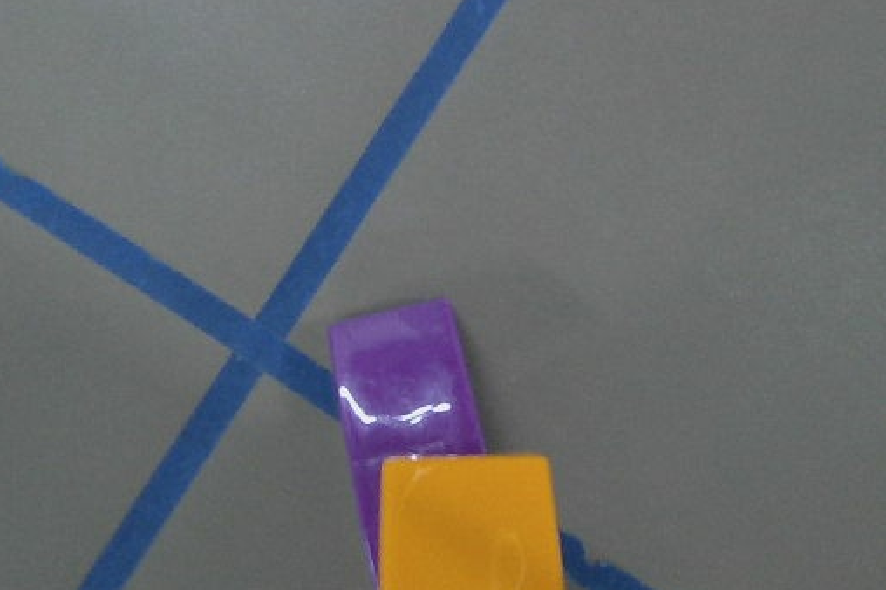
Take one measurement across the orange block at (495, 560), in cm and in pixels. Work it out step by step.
Actual size ≈ 3.1 cm
Edges: (381, 560), (560, 560)
Apparent size = 560 - 381 = 179 px
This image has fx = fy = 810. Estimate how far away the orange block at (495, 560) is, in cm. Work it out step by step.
Depth = focal length * actual size / apparent size = 810 * 3.1 / 179 = 14.0 cm
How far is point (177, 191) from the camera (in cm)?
21.9
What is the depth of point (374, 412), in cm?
18.5
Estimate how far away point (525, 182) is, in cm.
21.4
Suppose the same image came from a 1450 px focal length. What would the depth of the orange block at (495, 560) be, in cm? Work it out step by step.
Depth = focal length * actual size / apparent size = 1450 * 3.1 / 179 = 25.1 cm
